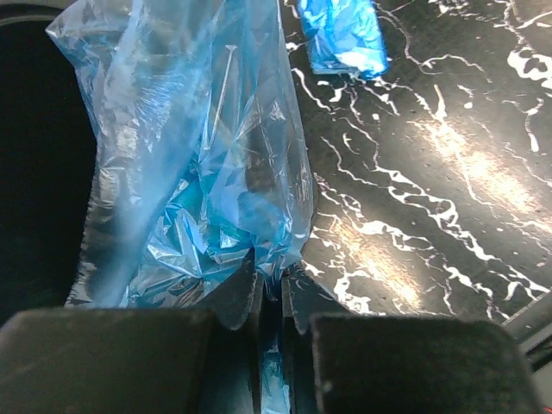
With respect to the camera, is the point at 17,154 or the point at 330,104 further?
the point at 330,104

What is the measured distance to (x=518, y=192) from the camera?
0.341 meters

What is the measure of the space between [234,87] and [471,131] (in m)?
0.291

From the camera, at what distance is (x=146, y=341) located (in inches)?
1.46

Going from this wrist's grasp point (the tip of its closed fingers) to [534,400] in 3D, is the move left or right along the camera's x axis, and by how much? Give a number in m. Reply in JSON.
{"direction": "right", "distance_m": 0.024}

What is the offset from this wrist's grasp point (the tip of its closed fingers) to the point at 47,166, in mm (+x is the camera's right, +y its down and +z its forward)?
(-172, -53, 103)

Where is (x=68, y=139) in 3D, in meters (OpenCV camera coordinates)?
(-0.159, -0.054, 0.254)

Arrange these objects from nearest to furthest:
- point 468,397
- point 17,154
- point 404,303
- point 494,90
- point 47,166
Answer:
point 468,397, point 17,154, point 47,166, point 494,90, point 404,303

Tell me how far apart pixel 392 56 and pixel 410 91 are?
0.135 feet

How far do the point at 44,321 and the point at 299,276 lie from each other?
8.1cm

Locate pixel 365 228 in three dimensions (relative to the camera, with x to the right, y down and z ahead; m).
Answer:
(0.101, 0.022, 0.385)

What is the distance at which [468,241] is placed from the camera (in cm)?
36.0

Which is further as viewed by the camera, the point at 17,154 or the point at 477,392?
the point at 17,154

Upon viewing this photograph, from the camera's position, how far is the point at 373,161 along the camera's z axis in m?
0.370

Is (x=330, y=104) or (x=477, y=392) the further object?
(x=330, y=104)

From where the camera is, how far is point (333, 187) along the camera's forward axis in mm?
386

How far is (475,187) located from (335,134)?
15.8cm

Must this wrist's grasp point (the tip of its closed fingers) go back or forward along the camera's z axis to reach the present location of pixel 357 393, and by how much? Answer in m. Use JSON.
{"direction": "back", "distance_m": 0.112}

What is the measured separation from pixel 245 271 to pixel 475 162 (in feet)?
1.068

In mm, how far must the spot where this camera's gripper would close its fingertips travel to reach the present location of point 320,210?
250

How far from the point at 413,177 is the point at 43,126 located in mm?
338

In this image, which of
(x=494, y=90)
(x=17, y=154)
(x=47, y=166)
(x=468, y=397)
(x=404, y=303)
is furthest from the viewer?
(x=404, y=303)

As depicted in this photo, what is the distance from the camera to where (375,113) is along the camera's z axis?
361 mm

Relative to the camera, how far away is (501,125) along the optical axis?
0.334 metres

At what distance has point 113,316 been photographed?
34mm

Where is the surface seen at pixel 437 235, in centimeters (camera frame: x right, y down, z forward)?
(17.6, 2.8, 36.7)

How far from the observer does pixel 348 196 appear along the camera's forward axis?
38.3 cm
